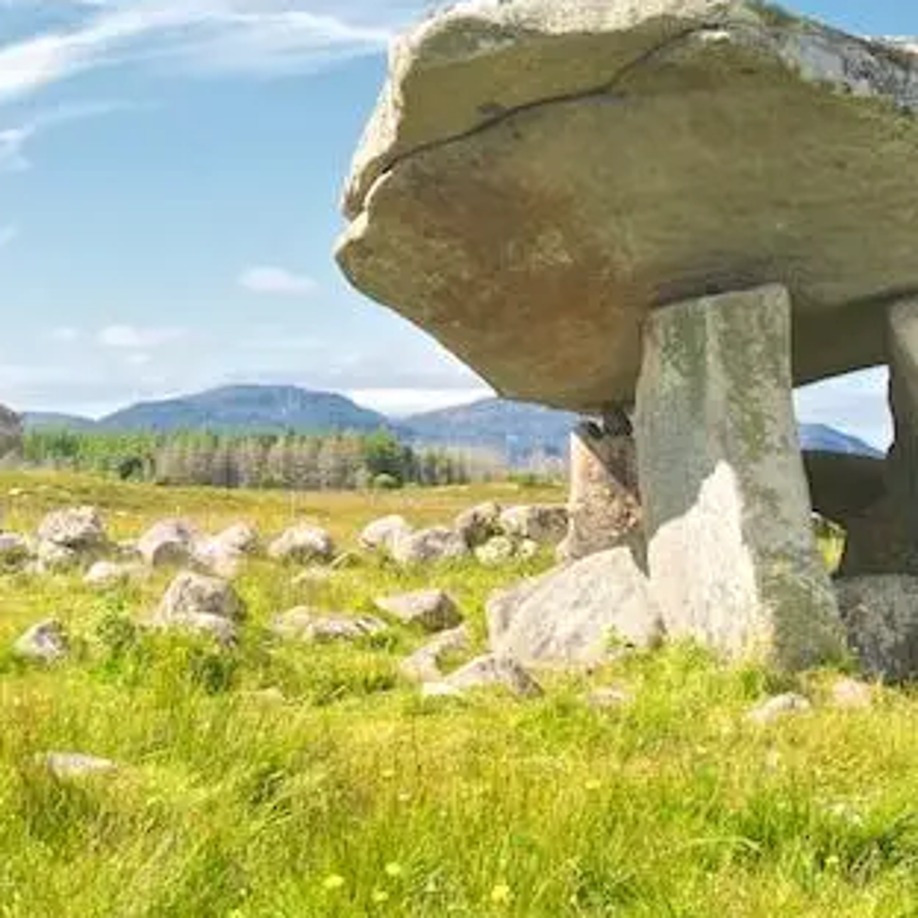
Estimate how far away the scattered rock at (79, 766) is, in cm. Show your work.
Opposite edges: (41, 764), (118, 768)
Real size ≈ 33.5 cm
Size in the image = √((118 - 41)² + (768 - 764)²) = 77 px
Focal length ≈ 1740 px
Depth = focal length × real size / size in the image = 1740 × 33.5 / 77 = 757.0 cm
